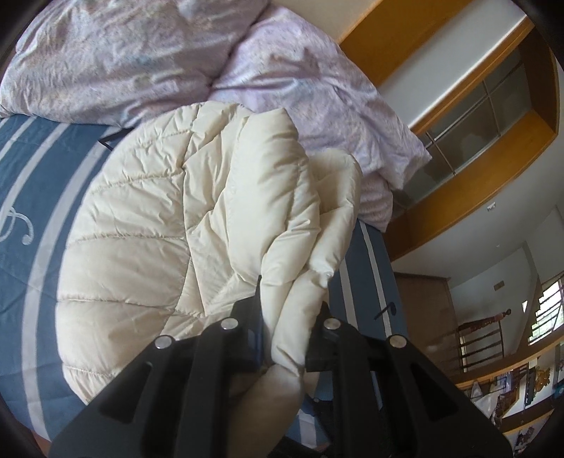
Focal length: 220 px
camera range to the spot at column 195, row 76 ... 308 mm.
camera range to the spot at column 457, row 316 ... 2872 mm.
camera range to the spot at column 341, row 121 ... 366 mm.
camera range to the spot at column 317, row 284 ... 85 mm.
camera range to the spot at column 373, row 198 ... 512 mm.
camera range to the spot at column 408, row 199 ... 1452 mm.
